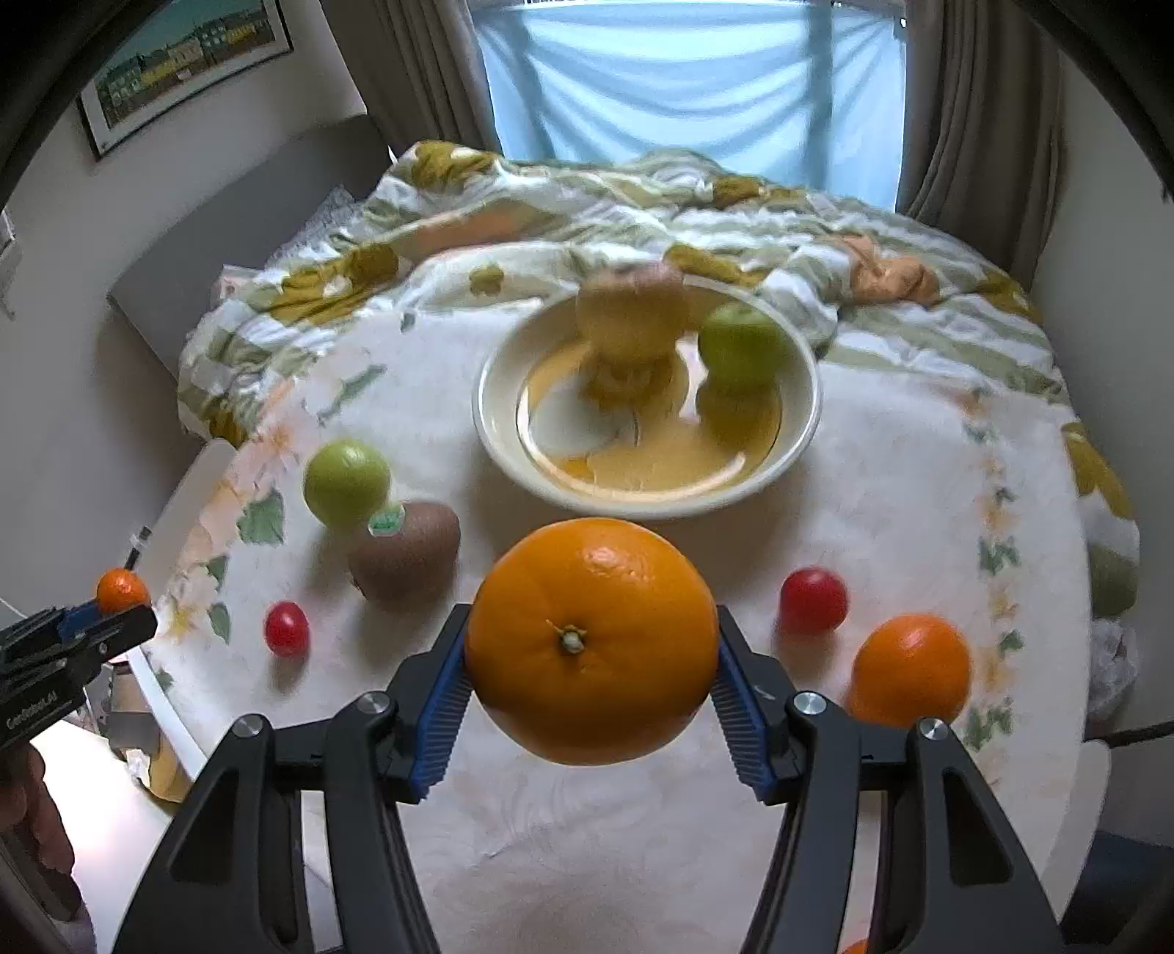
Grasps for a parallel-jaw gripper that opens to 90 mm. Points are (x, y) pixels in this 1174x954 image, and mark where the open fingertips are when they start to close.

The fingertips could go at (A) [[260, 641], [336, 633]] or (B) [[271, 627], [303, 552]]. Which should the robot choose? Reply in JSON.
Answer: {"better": "A", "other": "slips"}

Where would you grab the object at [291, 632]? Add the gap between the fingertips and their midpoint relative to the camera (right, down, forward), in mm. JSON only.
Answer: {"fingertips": [[280, 675], [310, 594]], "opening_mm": 54, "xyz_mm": [-172, 78, 216]}

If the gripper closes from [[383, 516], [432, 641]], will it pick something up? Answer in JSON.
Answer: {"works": true}

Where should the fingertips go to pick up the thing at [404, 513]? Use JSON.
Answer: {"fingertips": [[354, 602], [486, 532]]}

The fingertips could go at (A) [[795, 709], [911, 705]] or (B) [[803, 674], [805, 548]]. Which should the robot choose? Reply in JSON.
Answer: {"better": "B", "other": "misses"}

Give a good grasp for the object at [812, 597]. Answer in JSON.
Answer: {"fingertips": [[766, 569], [848, 648]]}

